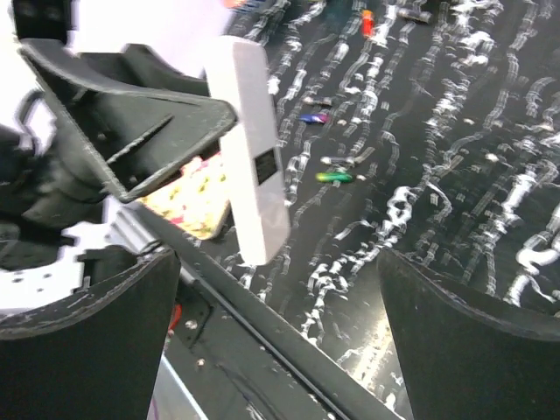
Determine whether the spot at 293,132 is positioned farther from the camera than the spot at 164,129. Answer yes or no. yes
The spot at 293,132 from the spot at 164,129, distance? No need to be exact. 334 millimeters
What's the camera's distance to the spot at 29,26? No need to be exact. 211 millimeters
